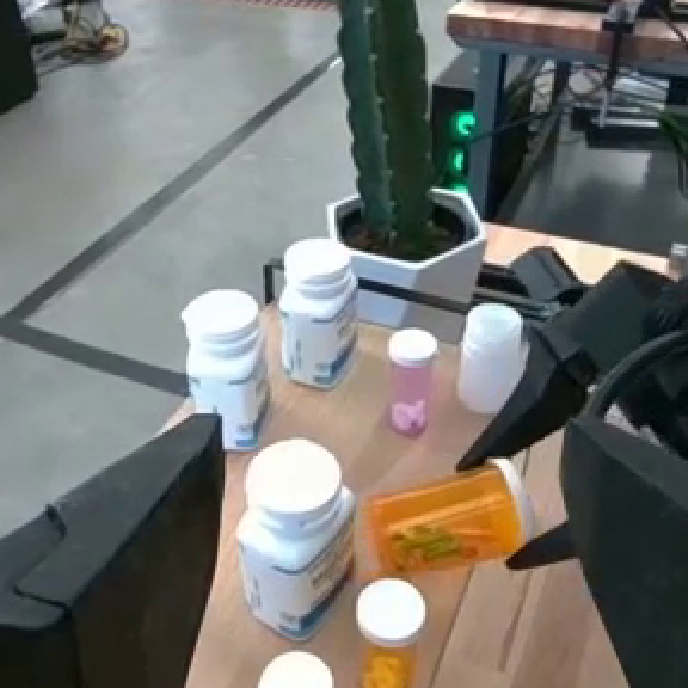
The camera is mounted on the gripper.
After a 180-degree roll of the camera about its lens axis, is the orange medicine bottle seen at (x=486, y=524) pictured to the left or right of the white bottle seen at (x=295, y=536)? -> left
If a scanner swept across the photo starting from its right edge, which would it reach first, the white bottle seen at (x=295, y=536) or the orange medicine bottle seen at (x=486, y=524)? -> the orange medicine bottle
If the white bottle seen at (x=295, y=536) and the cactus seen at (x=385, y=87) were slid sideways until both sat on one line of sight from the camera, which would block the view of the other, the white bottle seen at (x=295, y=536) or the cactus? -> the white bottle
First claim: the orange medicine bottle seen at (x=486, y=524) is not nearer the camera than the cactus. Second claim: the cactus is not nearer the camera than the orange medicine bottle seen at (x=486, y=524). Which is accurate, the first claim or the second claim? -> the second claim
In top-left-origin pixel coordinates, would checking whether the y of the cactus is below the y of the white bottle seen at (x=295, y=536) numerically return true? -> yes
